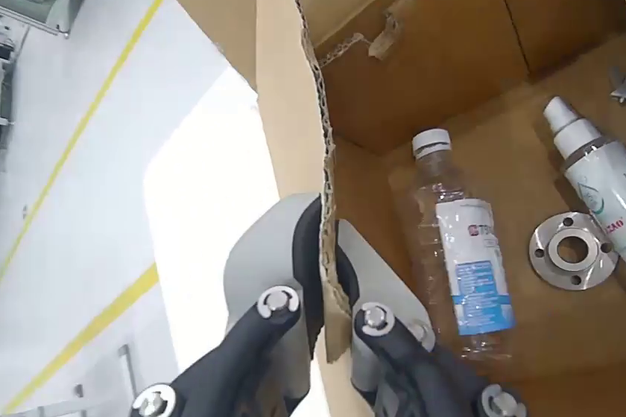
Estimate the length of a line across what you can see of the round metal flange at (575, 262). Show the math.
Physical size ≈ 5.7 cm
Opposite edges: (546, 219), (592, 287)
Size in pixels = √((592 − 546)² + (287 − 219)²) = 82 px
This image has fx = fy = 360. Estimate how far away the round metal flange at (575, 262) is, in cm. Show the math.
Depth = focal length × physical size ÷ size in pixels = 360 × 5.7 ÷ 82 = 25.0 cm
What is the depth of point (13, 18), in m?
2.65
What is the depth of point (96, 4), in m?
2.55
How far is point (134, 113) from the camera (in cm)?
201.8
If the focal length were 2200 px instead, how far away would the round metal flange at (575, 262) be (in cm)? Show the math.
Depth = focal length × physical size ÷ size in pixels = 2200 × 5.7 ÷ 82 = 152.9 cm
